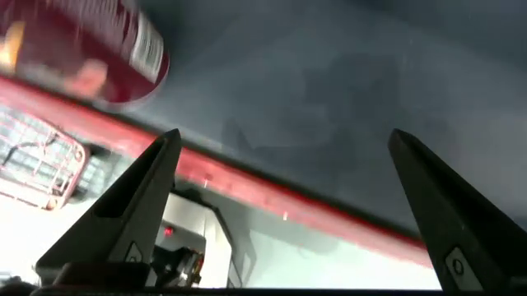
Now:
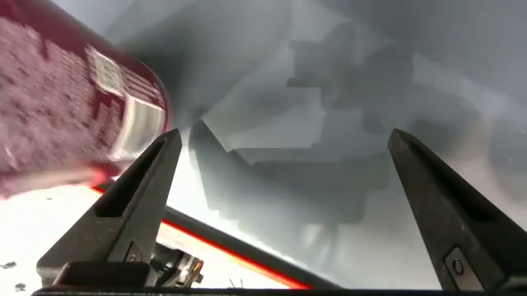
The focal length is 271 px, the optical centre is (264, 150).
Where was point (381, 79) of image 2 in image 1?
[298, 14]
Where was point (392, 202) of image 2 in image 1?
[313, 106]
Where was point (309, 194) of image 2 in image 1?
[247, 104]
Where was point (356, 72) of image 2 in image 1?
[278, 10]
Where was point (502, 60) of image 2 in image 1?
out of view
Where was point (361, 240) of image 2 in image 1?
[291, 137]
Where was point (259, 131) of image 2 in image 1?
[206, 58]
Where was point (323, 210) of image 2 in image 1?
[259, 116]
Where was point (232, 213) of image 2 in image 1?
[187, 122]
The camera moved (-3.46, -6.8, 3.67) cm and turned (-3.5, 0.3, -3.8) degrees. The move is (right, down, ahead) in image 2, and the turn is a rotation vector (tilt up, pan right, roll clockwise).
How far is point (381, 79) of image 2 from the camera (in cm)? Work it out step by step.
In image 1: (298, 14)
Lens distortion: small
Corrected for the turn = (298, 14) rotated by (3.5, -0.3, 3.8) degrees = (307, -5)
Shift in y = -5 - 79 = -84 px
Pixels from centre = -5 - 150 = -155 px
Depth = (focal length * move down - pixels from centre * move ahead) / shift = (271 * (-6.8) - (-155) * 3.67) / (-84) = (-1842.8 - (-568.85)) / (-84) = -1273.95 / (-84) = 15.2 cm
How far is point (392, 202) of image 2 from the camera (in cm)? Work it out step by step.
In image 1: (313, 106)
Lens distortion: small
Corrected for the turn = (313, 106) rotated by (3.5, -0.3, 3.8) degrees = (315, 92)
Shift in y = 92 - 202 = -110 px
Pixels from centre = 92 - 150 = -58 px
Depth = (focal length * move down - pixels from centre * move ahead) / shift = (271 * (-6.8) - (-58) * 3.67) / (-110) = (-1842.8 - (-212.86)) / (-110) = -1629.94 / (-110) = 14.8 cm
